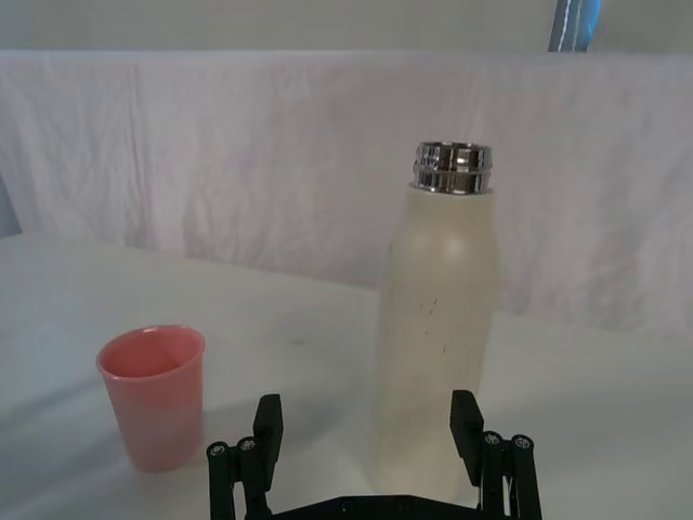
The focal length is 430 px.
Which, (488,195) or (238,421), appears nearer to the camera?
(488,195)

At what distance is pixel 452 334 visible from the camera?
0.21m

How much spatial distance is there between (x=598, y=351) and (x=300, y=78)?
508mm

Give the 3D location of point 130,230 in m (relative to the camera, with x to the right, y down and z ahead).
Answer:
(-0.406, -0.067, 0.783)

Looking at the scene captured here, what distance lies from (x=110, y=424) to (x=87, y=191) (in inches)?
23.58

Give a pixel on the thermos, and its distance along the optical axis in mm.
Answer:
(435,314), 210 mm

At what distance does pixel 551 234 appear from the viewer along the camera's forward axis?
1.814ft

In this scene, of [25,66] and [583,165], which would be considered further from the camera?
[25,66]

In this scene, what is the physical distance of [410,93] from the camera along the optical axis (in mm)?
551

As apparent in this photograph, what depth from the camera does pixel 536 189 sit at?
54.0 cm

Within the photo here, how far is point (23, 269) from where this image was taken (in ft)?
2.02

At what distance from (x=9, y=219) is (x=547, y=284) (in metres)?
1.02

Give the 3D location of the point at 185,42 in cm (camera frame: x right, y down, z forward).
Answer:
(-36.0, -49.0, 92.5)

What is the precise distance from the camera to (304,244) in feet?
2.22

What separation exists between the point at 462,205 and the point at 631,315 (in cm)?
48.8

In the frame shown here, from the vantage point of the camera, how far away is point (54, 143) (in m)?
0.77

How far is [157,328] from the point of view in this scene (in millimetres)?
315

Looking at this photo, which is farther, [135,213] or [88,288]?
[135,213]
